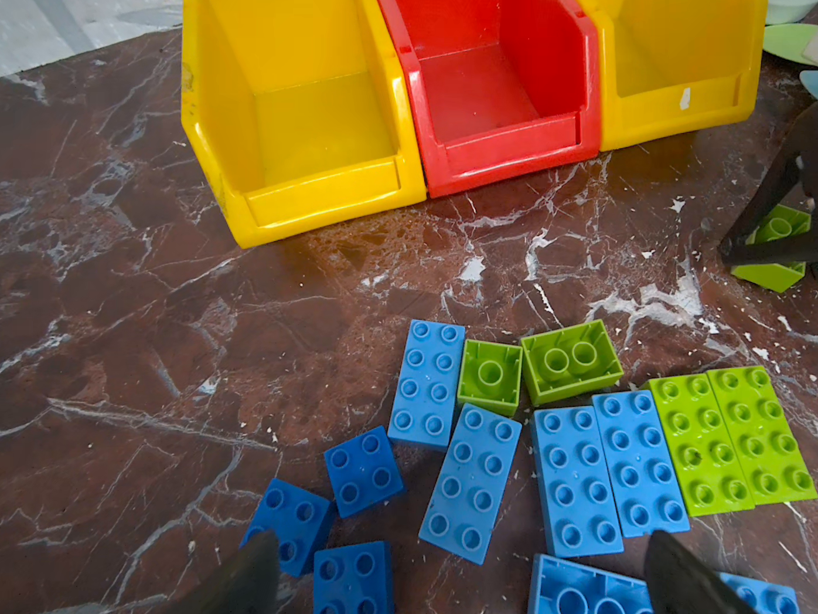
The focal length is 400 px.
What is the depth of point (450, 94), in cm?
33.0
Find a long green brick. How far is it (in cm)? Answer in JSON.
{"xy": [777, 475], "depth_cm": 19.2}
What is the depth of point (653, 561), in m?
0.09
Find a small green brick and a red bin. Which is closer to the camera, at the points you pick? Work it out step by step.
Small green brick: pixel (706, 465), depth ~ 19.4 cm
Red bin: pixel (496, 43), depth ~ 35.7 cm
Comparison: 19.4 < 35.7
Closer: small green brick
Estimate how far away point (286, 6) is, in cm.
28.8
